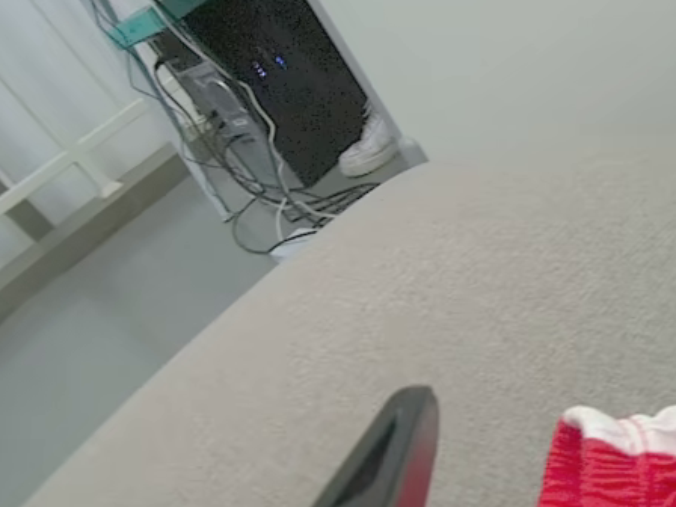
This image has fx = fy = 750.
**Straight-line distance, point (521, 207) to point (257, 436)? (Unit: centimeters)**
It's about 19.3 centimeters.

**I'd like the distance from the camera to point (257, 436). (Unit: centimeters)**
Roughly 39.7 centimeters from the viewpoint.

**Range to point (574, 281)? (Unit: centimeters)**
Roughly 33.7 centimeters.

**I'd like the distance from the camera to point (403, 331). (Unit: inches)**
I'd say 15.5 inches.

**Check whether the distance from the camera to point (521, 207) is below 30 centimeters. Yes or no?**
no

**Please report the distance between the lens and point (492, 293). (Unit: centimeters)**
I'd estimate 37.3 centimeters.

